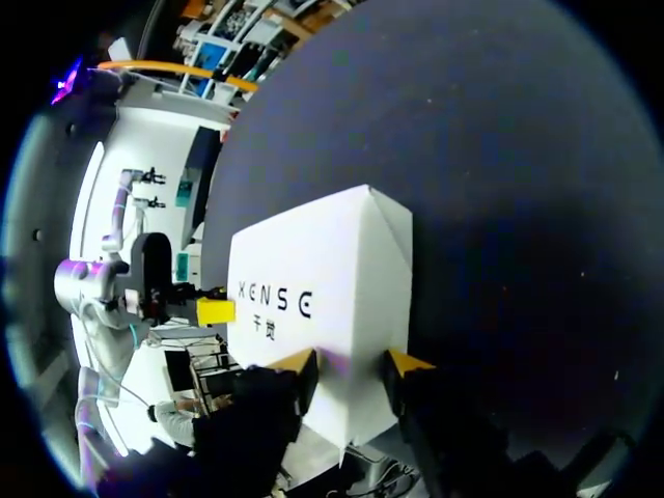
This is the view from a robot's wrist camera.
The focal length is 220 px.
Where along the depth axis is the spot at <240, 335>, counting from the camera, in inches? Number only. 7.4
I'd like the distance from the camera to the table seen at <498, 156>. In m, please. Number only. 0.088
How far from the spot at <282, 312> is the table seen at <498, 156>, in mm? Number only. 162
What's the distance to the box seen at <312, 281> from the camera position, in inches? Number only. 4.5
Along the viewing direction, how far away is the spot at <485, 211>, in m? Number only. 0.096
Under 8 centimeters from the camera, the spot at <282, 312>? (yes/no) No.
